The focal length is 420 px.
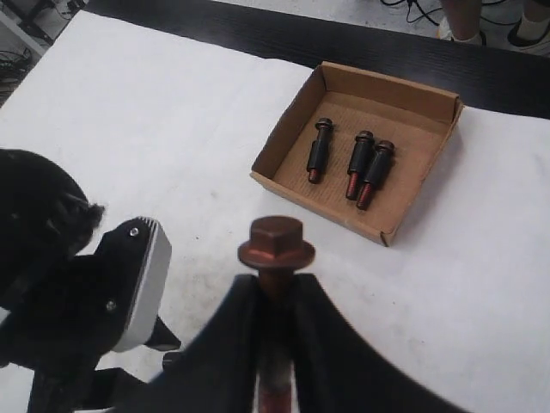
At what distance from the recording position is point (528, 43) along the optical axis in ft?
3.972

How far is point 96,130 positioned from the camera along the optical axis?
60.4cm

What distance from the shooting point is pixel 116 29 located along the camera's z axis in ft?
2.286

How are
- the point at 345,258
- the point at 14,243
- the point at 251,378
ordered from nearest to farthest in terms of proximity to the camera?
the point at 251,378 → the point at 14,243 → the point at 345,258

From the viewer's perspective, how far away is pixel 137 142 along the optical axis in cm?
56.4

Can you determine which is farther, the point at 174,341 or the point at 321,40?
the point at 321,40

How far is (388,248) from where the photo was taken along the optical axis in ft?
1.294

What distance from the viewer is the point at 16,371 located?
47.5 centimetres

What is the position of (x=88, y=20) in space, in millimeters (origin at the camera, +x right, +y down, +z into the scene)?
(-325, -289, 738)

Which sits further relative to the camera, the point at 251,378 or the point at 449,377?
the point at 449,377

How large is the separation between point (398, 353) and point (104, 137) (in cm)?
46.5

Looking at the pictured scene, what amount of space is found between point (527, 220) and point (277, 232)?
33.8cm

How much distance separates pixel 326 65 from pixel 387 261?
218mm

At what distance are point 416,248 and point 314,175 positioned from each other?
0.405 feet

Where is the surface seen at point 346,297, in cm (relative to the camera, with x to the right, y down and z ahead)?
(6.6, 10.1, 38.8)

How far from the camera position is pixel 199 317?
428 mm

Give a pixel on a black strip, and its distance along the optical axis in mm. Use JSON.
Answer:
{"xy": [258, 39], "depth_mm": 575}

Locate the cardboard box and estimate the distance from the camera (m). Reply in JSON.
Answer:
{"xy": [293, 141], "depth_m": 0.474}

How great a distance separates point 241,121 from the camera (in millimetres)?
518
